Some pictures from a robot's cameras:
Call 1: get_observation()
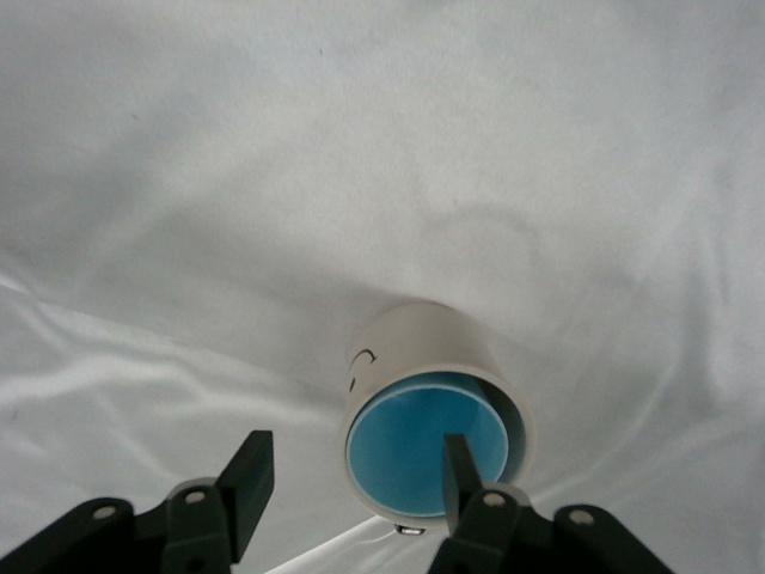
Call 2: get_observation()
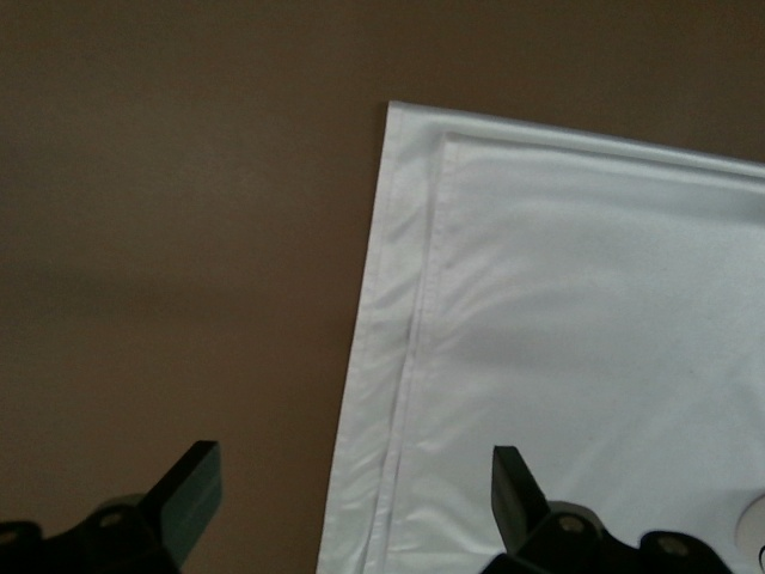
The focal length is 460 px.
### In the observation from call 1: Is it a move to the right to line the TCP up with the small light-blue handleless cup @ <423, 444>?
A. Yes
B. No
A. Yes

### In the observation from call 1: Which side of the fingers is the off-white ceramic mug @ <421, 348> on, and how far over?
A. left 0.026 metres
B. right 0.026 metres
B. right 0.026 metres

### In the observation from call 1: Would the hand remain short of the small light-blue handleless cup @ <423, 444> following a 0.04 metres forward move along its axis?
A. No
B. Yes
B. Yes

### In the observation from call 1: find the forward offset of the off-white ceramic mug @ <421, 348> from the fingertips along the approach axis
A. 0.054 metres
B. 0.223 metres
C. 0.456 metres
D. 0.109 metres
A. 0.054 metres

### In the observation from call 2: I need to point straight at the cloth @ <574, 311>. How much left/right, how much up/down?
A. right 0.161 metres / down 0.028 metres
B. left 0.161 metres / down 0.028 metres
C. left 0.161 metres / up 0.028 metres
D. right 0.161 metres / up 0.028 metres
D. right 0.161 metres / up 0.028 metres

